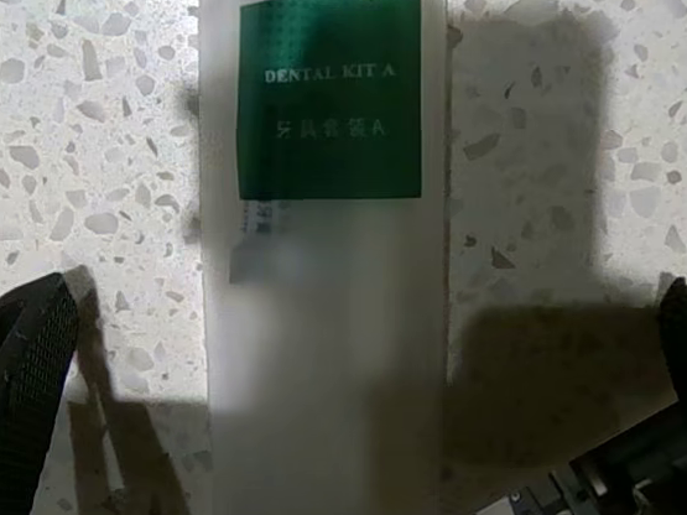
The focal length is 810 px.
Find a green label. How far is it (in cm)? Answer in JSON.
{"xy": [328, 55], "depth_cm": 11.1}
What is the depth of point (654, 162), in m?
0.125
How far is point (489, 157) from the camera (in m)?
0.126
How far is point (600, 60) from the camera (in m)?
0.123
